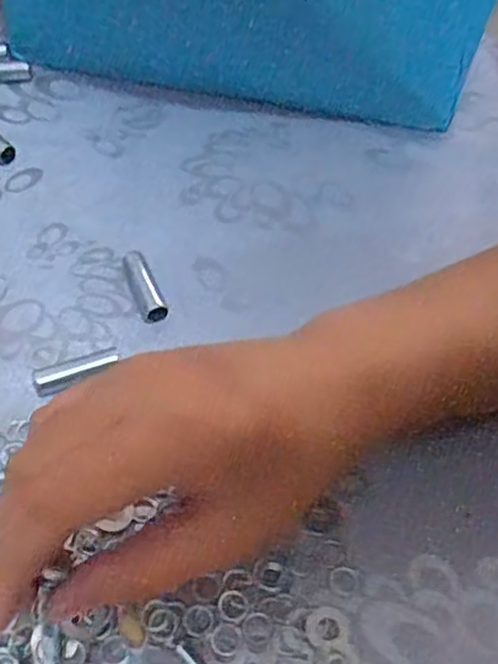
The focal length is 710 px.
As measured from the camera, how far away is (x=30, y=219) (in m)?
0.38

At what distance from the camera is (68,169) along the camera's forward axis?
40.6cm

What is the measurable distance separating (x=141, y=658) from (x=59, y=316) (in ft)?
0.55

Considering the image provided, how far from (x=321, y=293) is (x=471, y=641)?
6.80 inches

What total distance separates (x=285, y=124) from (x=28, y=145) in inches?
5.95

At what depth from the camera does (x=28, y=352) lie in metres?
0.33

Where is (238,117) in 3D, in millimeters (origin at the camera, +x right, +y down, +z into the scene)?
(-7, -127, 434)

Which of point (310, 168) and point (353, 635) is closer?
point (353, 635)

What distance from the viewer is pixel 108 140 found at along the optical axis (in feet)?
1.39

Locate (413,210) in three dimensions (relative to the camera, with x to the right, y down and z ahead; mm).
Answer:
(88, -65, 392)

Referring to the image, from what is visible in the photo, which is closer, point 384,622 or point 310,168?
point 384,622

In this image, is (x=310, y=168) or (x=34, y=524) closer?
(x=34, y=524)

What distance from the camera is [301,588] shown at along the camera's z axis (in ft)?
0.87

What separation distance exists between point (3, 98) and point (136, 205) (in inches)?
5.00

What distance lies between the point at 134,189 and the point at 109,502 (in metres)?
0.26

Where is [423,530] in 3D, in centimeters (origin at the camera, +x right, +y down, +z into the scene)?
(6.9, 7.9, 27.9)

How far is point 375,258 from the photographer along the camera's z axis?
1.222ft

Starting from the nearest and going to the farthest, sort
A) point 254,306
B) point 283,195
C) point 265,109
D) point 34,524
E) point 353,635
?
point 34,524 < point 353,635 < point 254,306 < point 283,195 < point 265,109

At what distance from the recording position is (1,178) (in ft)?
1.30

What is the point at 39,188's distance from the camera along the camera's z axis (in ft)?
1.30

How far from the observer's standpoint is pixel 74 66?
0.45 metres

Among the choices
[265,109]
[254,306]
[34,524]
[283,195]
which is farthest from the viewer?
[265,109]

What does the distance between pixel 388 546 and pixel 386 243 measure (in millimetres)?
166
